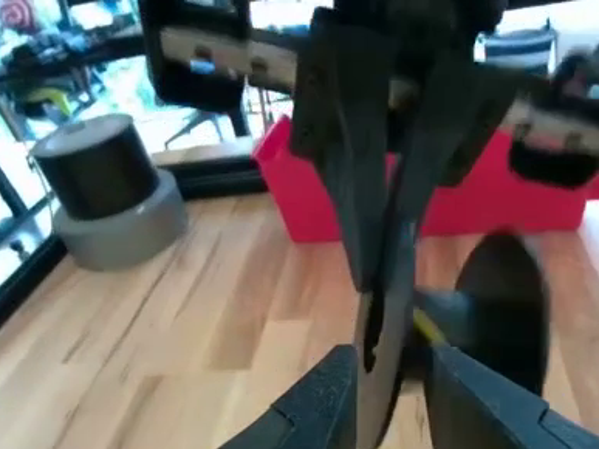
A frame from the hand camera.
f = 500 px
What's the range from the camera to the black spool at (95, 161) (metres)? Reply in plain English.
Seen from the camera, the black spool at (95, 161) lies at a depth of 0.476 metres.
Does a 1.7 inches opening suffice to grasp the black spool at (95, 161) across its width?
nope
